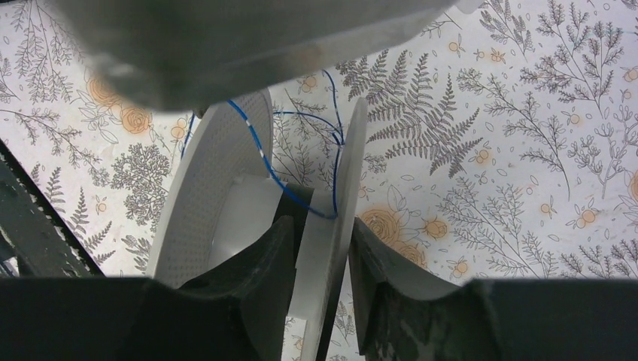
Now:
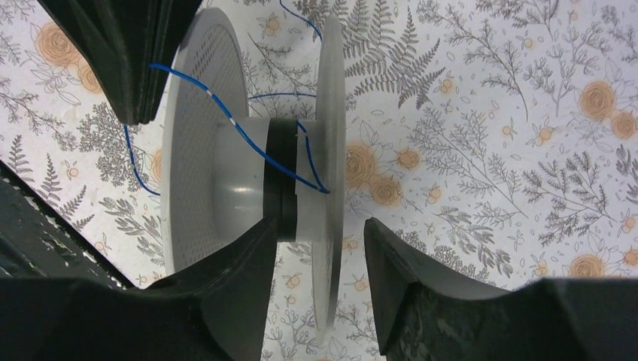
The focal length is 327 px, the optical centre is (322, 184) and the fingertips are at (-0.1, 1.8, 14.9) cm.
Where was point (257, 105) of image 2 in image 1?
[285, 159]
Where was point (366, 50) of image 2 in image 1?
[402, 114]
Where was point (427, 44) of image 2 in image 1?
[466, 113]
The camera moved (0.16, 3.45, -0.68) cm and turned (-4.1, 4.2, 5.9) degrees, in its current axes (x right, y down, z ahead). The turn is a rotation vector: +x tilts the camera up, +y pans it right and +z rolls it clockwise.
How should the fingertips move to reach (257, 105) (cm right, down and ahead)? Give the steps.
In image 1: (285, 159)
Lens distortion: small
Corrected for the turn = (285, 159) rotated by (4.1, -4.2, -5.9) degrees = (256, 140)
Parallax in y = 140 - 105 = 35 px
Pixels from centre = 140 - 184 = -44 px
Depth = (focal length · move down - pixels from centre · move ahead) / parallax = (327 · 3.45 - (-44) · (-0.68)) / 35 = (1128.15 - 29.92) / 35 = 1098.23 / 35 = 31.4 cm
Right of the camera = (x - centre x) · depth / focal length = (257 - 322) · 31.4 / 327 = -6.2 cm
Down from the camera = (y - centre y) · depth / focal length = (105 - 184) · 31.4 / 327 = -7.6 cm
From the fingertips = (right, down, depth) - fingertips = (-6.2, -7.6, 31.4) - (-0.1, 1.8, 14.9) = (-6.1, -9.4, 16.5) cm
Between the fingers? no
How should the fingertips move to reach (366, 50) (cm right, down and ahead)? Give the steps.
In image 1: (402, 114)
Lens distortion: small
Corrected for the turn = (402, 114) rotated by (4.1, -4.2, -5.9) degrees = (369, 84)
Parallax in y = 84 - 50 = 34 px
Pixels from centre = 84 - 184 = -100 px
Depth = (focal length · move down - pixels from centre · move ahead) / parallax = (327 · 3.45 - (-100) · (-0.68)) / 34 = (1128.15 - 68) / 34 = 1060.15 / 34 = 31.2 cm
Right of the camera = (x - centre x) · depth / focal length = (366 - 322) · 31.2 / 327 = 4.2 cm
Down from the camera = (y - centre y) · depth / focal length = (50 - 184) · 31.2 / 327 = -12.8 cm
From the fingertips = (right, down, depth) - fingertips = (4.2, -12.8, 31.2) - (-0.1, 1.8, 14.9) = (4.3, -14.6, 16.3) cm
Between the fingers? no
